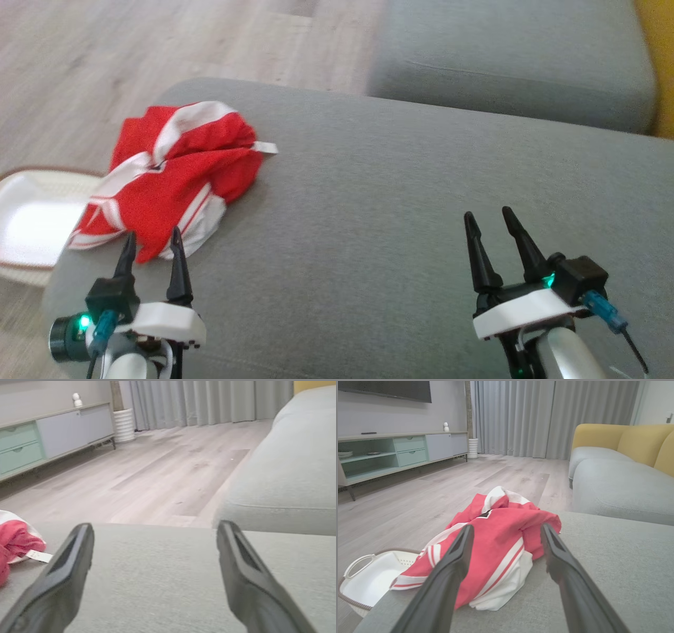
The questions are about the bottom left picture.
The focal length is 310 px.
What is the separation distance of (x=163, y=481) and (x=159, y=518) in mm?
568

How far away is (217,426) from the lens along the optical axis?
3.743 metres

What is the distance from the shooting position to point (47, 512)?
69.28 inches

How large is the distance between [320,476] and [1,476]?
2108mm

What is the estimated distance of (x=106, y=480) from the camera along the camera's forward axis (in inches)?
87.51

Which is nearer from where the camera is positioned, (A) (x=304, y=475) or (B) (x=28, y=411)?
(A) (x=304, y=475)

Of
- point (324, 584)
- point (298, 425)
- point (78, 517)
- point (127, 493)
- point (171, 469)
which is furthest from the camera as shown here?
point (171, 469)

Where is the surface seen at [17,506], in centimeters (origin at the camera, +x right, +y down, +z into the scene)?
(-98.7, -0.2, 194.8)

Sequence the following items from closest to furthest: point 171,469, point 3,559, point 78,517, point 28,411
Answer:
point 3,559 < point 78,517 < point 171,469 < point 28,411

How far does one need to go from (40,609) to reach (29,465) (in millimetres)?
2518

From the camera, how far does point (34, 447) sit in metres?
2.364

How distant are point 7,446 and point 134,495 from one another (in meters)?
1.072

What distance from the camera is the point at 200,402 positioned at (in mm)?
3926

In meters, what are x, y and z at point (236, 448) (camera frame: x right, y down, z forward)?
(0.563, -0.484, 2.547)

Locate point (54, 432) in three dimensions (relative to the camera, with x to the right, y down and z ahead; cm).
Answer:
(-96.2, -62.8, 252.8)

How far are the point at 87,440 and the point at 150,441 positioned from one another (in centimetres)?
80.9

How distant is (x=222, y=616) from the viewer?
28.2 cm

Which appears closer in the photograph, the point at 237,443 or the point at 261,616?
the point at 261,616

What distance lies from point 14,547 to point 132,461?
90.35 inches

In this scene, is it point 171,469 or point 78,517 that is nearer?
point 78,517

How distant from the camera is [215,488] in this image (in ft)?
5.692

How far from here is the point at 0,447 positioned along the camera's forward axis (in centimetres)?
210.5

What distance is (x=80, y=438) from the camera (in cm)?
282.1
